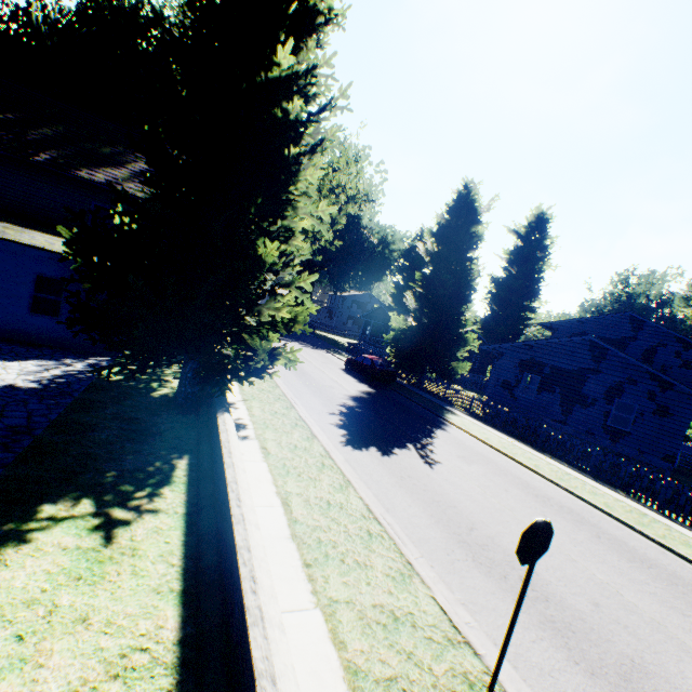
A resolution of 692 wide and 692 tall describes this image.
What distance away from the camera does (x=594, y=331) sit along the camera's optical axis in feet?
95.4

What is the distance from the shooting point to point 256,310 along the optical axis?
972 centimetres

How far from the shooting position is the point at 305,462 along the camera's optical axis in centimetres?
877

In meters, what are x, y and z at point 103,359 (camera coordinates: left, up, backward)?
(9.09, -0.51, -12.95)

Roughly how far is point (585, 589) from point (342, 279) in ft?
176

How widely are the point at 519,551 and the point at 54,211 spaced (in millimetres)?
21530

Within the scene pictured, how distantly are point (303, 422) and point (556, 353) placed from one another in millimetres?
18142

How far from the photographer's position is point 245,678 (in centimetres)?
320

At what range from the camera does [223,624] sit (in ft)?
13.2

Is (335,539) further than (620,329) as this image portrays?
No

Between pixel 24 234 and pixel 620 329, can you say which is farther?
pixel 620 329

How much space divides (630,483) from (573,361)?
9252 mm

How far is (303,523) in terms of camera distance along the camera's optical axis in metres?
6.27

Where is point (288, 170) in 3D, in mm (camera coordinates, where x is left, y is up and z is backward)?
(1567, 4761, -9375)

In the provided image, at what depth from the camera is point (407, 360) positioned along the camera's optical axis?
25.6 m

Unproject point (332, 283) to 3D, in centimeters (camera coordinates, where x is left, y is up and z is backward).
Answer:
(236, 1086, -6044)

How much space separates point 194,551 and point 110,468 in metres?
2.72

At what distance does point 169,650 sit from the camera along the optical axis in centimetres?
369

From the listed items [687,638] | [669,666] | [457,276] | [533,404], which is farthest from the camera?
[457,276]

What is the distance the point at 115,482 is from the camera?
6.16 meters

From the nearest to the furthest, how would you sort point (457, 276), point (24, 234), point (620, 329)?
point (24, 234)
point (457, 276)
point (620, 329)

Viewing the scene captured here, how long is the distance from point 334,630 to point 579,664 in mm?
3682

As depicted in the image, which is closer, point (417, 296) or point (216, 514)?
point (216, 514)
